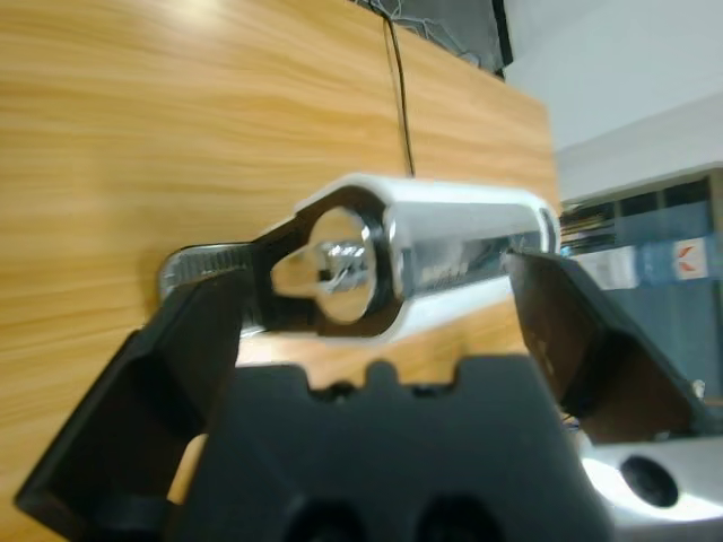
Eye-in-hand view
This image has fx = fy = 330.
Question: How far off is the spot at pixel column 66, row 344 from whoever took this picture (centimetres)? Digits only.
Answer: 23.9

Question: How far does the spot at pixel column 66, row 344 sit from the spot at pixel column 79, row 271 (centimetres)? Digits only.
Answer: 5.4

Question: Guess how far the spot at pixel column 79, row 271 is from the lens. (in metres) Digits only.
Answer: 0.247

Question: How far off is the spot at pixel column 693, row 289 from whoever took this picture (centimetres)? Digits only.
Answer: 186.0

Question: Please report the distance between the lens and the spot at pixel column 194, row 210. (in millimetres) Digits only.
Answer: 303

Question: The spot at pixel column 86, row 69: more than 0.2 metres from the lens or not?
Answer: yes

